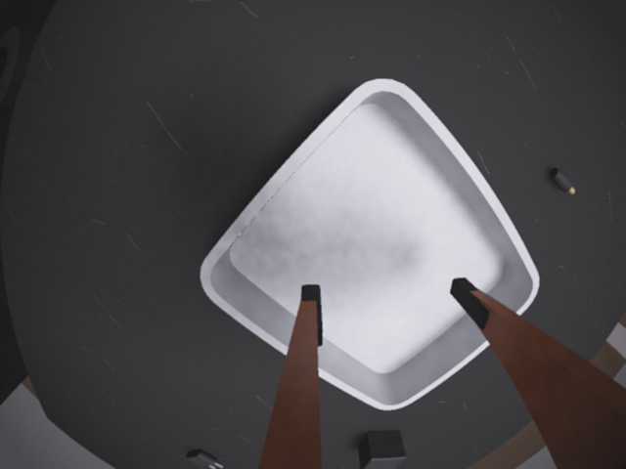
- Horizontal and vertical move so the jaws point at the plug @ [561, 181] in centimetres? Tell me briefly.
- The offset is 14.1 cm right and 5.7 cm up.
- Figure out whether the cube @ [381, 449] lies left or right of the hand. Tell me briefly.
- Should be right.
- to reach the plug @ [202, 458] do the jaws go right? True or false?
- false
- How far must you still advance to be level with the tray @ [374, 248] in centimetres? Tell me briefly.
- Estimated 4.1 cm.
- Need the vertical delta between the gripper's pointing axis and the plug @ [202, 458] in tool coordinates. Answer in centimetres. Tell me briefly.
- Estimate: 28.7 cm down.
- Fingertips to the spot at pixel [53, 157]: how far in centimetres? Tell me briefly.
- approx 26.8 cm
- Is the gripper to the left of the spot at pixel [282, 61] in the image? True or false?
- false
- In 3D, how far are the fingertips from the spot at pixel [523, 194] in centimetres? Tell me briefly.
- 12.6 cm in a straight line.
